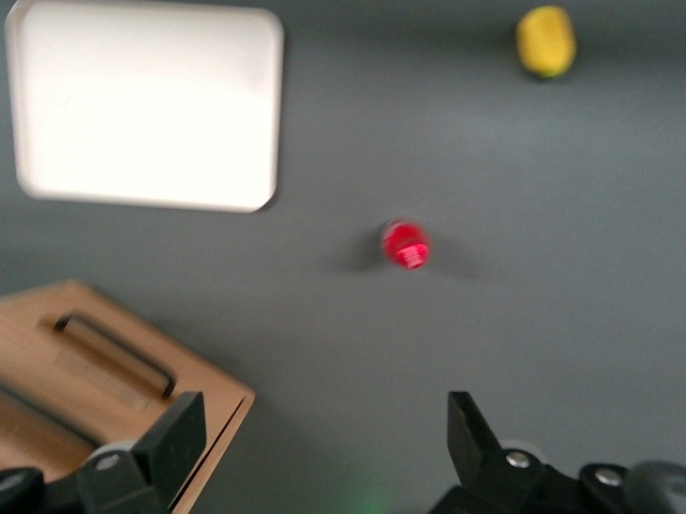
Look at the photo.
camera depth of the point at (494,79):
0.570 m
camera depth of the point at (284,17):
0.568 m
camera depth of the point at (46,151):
0.611 m
